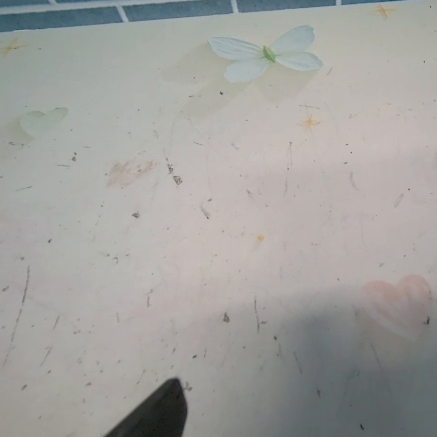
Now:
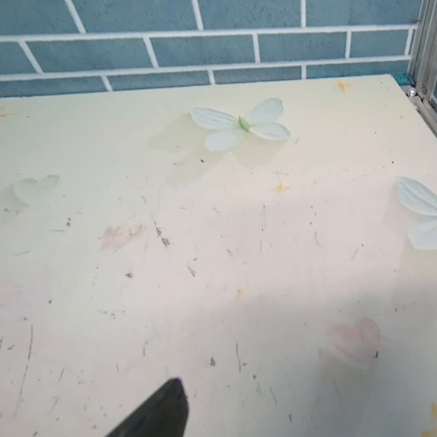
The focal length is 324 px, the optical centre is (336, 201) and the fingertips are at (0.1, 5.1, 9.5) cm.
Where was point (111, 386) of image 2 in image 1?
[109, 338]
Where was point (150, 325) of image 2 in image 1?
[157, 272]
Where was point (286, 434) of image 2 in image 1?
[313, 409]
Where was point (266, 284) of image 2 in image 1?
[292, 230]
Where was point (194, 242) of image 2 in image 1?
[209, 180]
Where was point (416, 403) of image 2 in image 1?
out of view
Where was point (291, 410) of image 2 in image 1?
[320, 382]
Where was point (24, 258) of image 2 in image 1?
[26, 193]
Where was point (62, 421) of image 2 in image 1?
[54, 374]
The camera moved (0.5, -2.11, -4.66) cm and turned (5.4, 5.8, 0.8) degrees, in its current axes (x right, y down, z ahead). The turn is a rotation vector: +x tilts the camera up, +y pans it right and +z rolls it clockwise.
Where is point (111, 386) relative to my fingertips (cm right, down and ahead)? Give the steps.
In image 1: (109, 338)
Lens distortion: small
Without the rotation = (109, 338) rotated by (-5.4, -5.8, -0.8) degrees = (45, 393)
Disparity in x = 45 - 111 = -66 px
Pixels from centre = 45 - 336 = -291 px
Depth = (focal length × move right - pixels from centre × move ahead) / disparity = (324 × 0.5 - (-291) × (-4.66)) / (-66) = (162 - 1356.06) / (-66) = -1194.06 / (-66) = 18.1 cm
Right of the camera ≈ -12.6 cm
Down from the camera ≈ 9.6 cm
Offset = (right, down, depth) - fingertips = (-12.6, 9.6, 18.1) - (0.1, 5.1, 9.5) = (-12.7, 4.5, 8.6) cm
Would the fingertips close on that exact spot? no
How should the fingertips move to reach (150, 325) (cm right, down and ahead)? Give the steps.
In image 1: (157, 272)
Lens distortion: small
Without the rotation = (157, 272) rotated by (-5.4, -5.8, -0.8) degrees = (107, 314)
Disparity in x = 107 - 150 = -43 px
Pixels from centre = 107 - 336 = -229 px
Depth = (focal length × move right - pixels from centre × move ahead) / disparity = (324 × 0.5 - (-229) × (-4.66)) / (-43) = (162 - 1067.14) / (-43) = -905.14 / (-43) = 21.0 cm
Right of the camera ≈ -12.0 cm
Down from the camera ≈ 7.6 cm
Offset = (right, down, depth) - fingertips = (-12.0, 7.6, 21.0) - (0.1, 5.1, 9.5) = (-12.1, 2.5, 11.5) cm
Would the fingertips close on that exact spot? no
